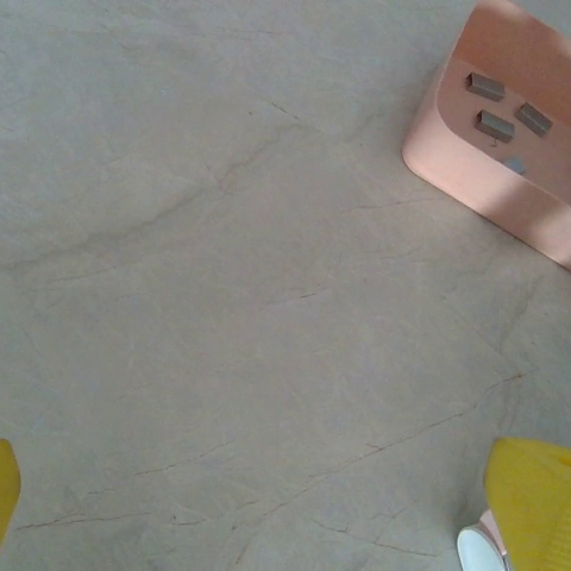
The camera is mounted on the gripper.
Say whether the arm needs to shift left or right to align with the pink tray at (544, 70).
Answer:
right
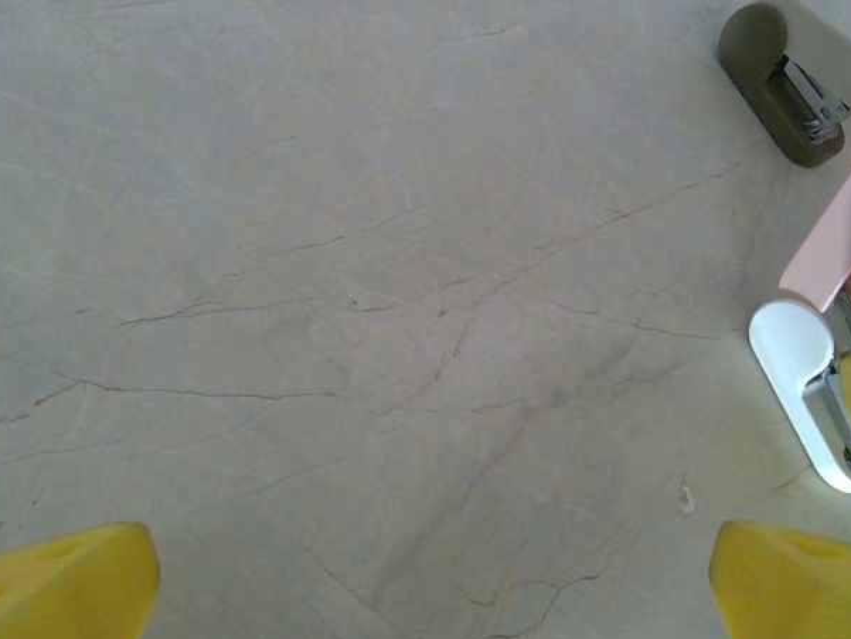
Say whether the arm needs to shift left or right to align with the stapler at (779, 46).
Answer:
right
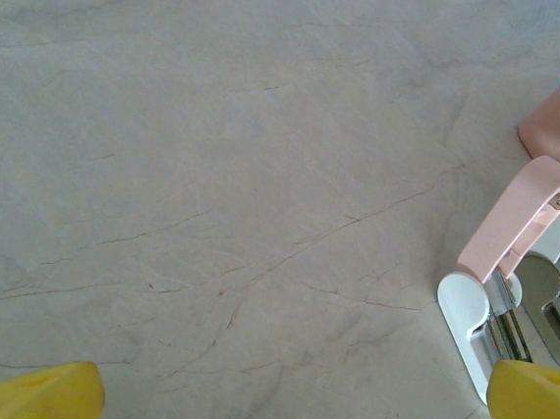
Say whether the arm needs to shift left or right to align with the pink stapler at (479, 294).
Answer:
right
